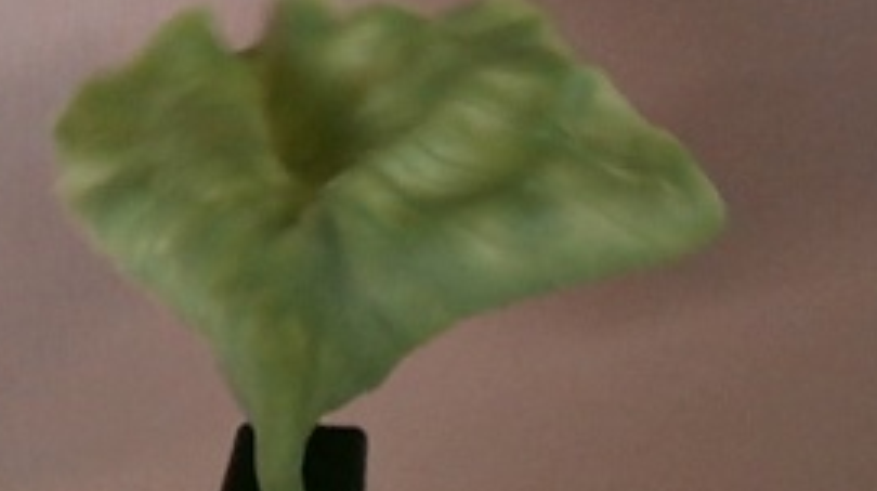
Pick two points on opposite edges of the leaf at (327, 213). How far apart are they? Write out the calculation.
Real size ≈ 6.4 cm
Endpoints: (187, 320), (558, 39)
Size in pixels = √((558 − 187)² + (320 − 39)²) = 465 px
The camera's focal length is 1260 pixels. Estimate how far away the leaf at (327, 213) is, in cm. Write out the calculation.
Depth = focal length × real size ÷ size in pixels = 1260 × 6.4 ÷ 465 = 17.3 cm
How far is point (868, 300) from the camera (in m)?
0.295
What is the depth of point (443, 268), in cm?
16.4
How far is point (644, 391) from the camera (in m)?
0.303
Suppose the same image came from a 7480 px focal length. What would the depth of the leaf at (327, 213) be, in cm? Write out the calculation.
Depth = focal length × real size ÷ size in pixels = 7480 × 6.4 ÷ 465 = 103.0 cm
